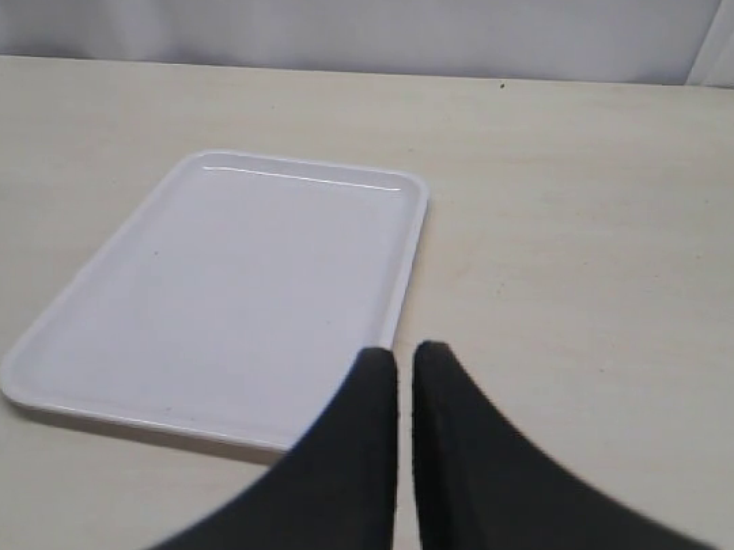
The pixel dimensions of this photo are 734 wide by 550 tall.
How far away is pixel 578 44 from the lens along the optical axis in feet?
2.11

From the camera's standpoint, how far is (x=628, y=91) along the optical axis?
651 mm

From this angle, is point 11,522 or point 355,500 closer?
point 355,500

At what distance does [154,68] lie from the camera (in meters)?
0.67

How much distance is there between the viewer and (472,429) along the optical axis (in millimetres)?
85

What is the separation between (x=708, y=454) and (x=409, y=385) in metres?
0.27

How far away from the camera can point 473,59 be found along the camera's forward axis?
66.1 centimetres

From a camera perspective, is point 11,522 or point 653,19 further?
point 653,19

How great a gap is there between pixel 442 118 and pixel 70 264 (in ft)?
1.10

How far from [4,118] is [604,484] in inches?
21.43

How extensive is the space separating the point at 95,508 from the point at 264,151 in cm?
32.0

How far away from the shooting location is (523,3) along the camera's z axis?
2.049 ft

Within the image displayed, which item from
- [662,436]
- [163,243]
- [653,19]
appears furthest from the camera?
[653,19]

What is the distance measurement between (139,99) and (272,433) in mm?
405

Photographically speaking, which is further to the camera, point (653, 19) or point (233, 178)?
point (653, 19)

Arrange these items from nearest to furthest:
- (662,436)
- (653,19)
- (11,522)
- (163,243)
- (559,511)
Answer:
1. (559,511)
2. (11,522)
3. (662,436)
4. (163,243)
5. (653,19)

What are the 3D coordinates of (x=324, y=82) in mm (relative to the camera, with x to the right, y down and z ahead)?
(-42, -190, 652)

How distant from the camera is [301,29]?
653 millimetres

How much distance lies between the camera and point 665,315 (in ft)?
1.33

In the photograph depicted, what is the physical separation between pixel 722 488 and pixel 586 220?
21.2cm

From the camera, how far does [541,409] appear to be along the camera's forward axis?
1.141 feet

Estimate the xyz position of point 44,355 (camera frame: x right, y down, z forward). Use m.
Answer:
(-0.169, 0.042, 0.360)

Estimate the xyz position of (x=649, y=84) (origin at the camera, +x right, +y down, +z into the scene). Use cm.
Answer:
(28.3, -19.1, 66.4)
